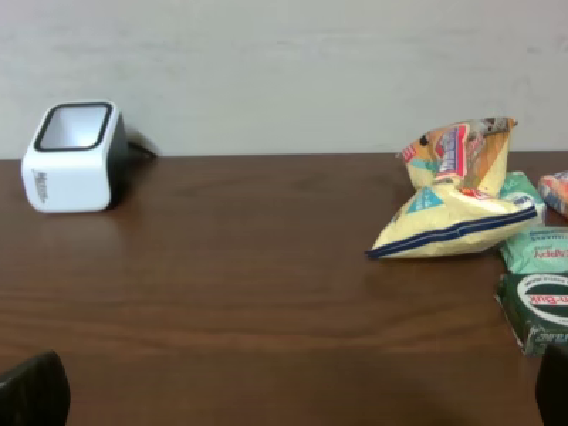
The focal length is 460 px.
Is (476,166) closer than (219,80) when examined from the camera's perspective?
Yes

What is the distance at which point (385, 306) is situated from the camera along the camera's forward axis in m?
0.35

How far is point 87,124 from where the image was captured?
1.667ft

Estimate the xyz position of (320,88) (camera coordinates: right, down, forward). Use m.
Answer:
(0.046, -0.154, 0.577)

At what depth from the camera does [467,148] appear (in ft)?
1.41

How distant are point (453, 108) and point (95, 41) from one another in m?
0.45

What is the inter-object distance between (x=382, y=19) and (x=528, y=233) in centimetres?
30.2

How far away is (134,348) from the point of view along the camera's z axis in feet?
1.07

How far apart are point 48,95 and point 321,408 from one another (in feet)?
1.71

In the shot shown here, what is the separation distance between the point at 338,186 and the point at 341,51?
16.4cm

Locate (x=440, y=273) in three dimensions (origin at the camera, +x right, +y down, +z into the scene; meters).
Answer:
(0.133, 0.051, 0.386)

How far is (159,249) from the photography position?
436mm

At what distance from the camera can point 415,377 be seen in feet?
0.96

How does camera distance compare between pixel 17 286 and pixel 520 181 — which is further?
pixel 520 181

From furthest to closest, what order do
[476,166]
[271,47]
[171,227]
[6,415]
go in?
1. [271,47]
2. [171,227]
3. [476,166]
4. [6,415]

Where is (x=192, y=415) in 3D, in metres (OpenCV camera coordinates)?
(-0.055, 0.123, 0.278)

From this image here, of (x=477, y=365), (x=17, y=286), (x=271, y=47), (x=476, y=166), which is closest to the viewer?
(x=477, y=365)

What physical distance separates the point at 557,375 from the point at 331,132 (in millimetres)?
538

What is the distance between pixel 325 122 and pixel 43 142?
1.079 ft

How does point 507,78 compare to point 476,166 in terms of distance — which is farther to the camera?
point 507,78

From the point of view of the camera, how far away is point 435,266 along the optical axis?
1.293 ft

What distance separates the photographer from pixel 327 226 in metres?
0.46

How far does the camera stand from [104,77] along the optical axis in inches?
22.68
